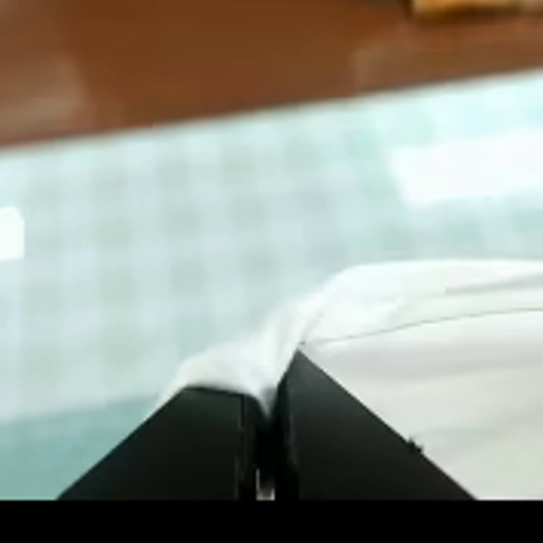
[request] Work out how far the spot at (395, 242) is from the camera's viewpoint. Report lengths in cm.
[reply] Estimated at 79.6 cm.
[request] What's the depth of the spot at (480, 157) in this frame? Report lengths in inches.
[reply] Close to 33.8 in.
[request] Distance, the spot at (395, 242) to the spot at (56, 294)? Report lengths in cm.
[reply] Somewhere around 36.5 cm.
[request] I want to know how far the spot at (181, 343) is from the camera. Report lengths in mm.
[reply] That's 735 mm.
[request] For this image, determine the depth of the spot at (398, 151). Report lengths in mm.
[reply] It's 868 mm away.
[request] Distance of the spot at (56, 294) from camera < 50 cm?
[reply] no
